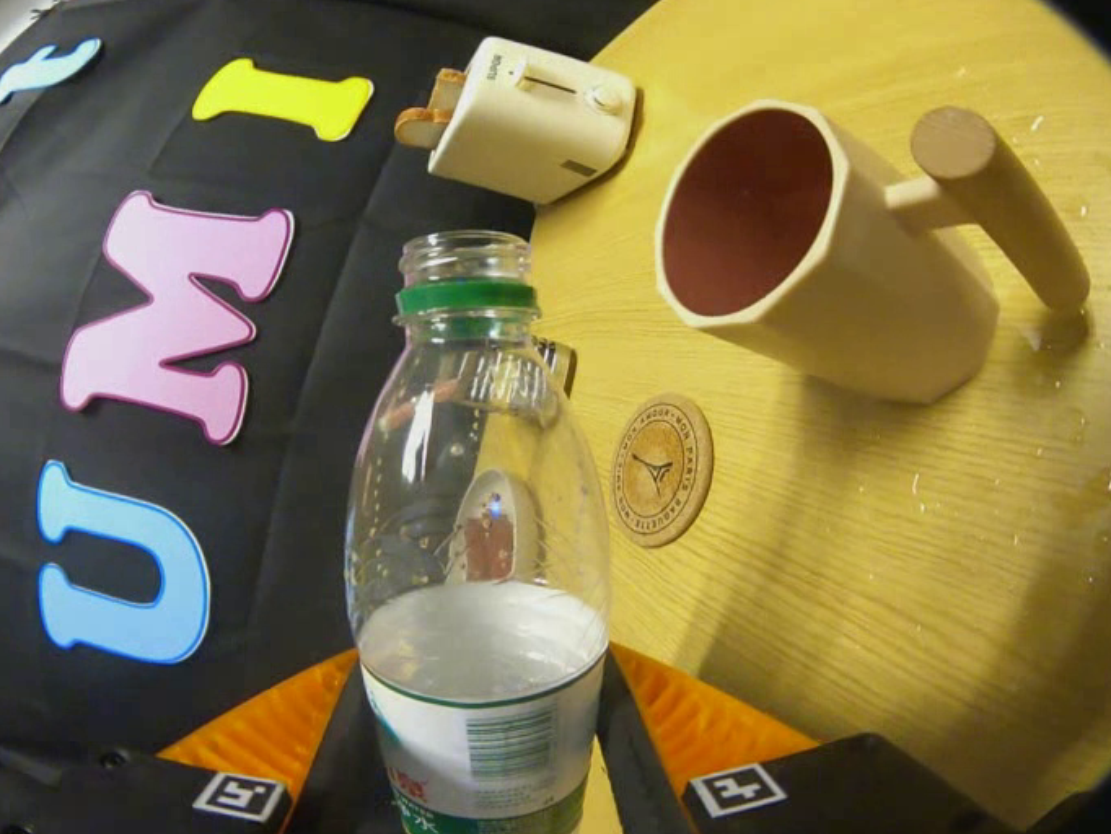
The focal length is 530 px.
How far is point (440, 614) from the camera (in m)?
0.101
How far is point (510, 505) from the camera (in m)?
0.102
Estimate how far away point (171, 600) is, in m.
0.593
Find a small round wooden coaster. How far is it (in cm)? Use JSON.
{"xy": [663, 445], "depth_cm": 35.2}
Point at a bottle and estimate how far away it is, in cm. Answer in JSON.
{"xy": [474, 491], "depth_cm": 10.2}
